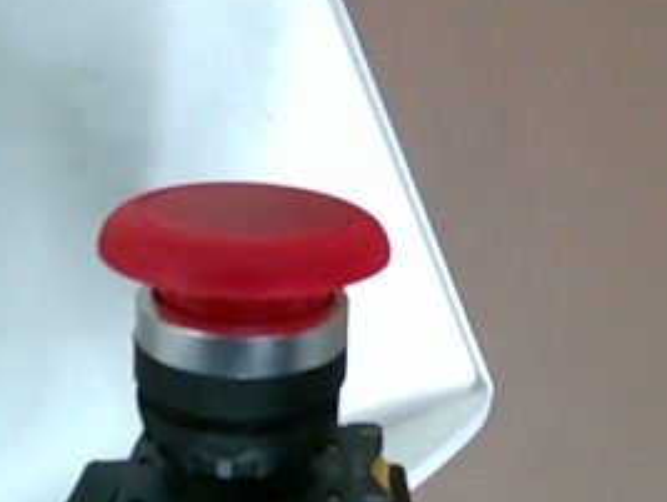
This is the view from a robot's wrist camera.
Q1. How much deeper does the spot at column 525, row 445 sit in the image than the spot at column 151, row 373?
[1] 1557 millimetres
[2] 335 millimetres
[3] 933 millimetres
[4] 559 millimetres
A1. [2] 335 millimetres

Q2. The red button seen at column 241, row 243 and the spot at column 91, row 93: which of them is farther from the lens?
[1] the spot at column 91, row 93
[2] the red button seen at column 241, row 243
A2. [1] the spot at column 91, row 93

Q3. Camera-to-spot at column 118, row 340 range?
[1] 153 millimetres
[2] 299 millimetres
A3. [2] 299 millimetres

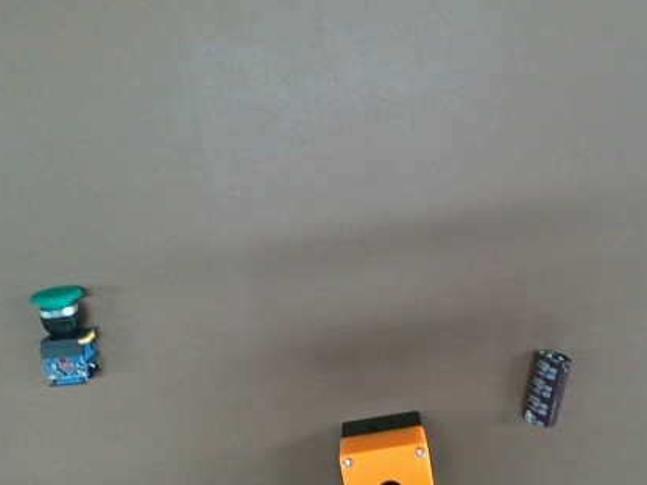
Q4. Camera-to-green-capped button seen at column 63, row 334 range?
[1] 509 millimetres
[2] 287 millimetres
A4. [1] 509 millimetres

